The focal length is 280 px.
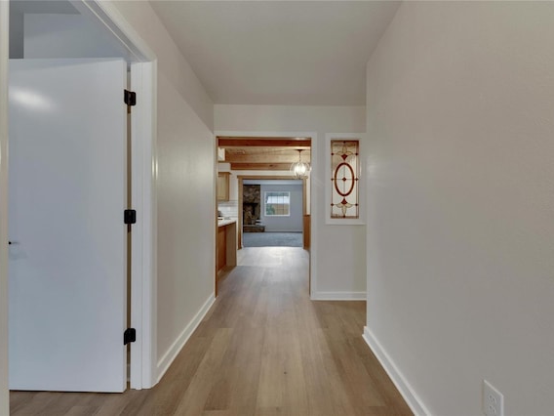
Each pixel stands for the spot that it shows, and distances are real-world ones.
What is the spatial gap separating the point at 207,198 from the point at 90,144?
154 centimetres

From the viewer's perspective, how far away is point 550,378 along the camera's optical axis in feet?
2.45

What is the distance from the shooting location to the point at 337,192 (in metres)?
3.47

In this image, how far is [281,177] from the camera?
25.3 ft

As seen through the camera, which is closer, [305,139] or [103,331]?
[103,331]

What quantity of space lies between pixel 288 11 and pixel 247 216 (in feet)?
40.7

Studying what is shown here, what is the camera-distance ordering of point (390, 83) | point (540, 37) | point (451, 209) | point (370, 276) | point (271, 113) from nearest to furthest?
point (540, 37), point (451, 209), point (390, 83), point (370, 276), point (271, 113)

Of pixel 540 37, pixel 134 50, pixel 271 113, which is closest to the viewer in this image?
pixel 540 37

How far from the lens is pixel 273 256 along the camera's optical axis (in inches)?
259

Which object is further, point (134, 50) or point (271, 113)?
point (271, 113)

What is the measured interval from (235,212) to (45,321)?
5665 millimetres

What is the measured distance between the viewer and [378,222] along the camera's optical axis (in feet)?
6.67

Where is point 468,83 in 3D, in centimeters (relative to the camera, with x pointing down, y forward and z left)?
(-48, 106, -74)

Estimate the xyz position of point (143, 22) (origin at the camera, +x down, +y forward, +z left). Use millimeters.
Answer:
(-1074, 1645, 771)

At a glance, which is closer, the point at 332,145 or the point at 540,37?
the point at 540,37

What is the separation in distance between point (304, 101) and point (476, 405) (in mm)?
3004

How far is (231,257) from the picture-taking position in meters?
5.35

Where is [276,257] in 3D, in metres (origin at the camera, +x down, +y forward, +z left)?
(1.13, 6.42, 0.00)

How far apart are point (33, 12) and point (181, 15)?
0.94 metres

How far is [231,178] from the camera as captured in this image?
765cm

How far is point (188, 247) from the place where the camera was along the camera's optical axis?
96.3 inches

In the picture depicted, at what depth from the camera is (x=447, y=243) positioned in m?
1.19

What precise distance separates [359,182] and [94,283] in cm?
288
